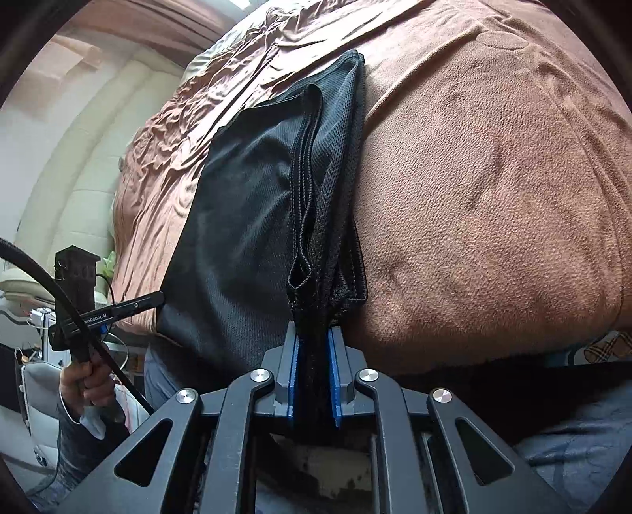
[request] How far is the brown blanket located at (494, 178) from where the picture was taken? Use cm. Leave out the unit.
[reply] 10.0
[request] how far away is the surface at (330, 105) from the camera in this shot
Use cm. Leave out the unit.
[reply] 17.9
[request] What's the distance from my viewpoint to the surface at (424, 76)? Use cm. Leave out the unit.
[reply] 13.7
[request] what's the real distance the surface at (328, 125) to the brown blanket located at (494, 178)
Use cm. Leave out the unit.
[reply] 12.5
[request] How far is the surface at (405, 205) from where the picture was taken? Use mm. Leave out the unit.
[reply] 133
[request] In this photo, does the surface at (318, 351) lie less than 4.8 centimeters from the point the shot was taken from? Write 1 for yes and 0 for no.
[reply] 0
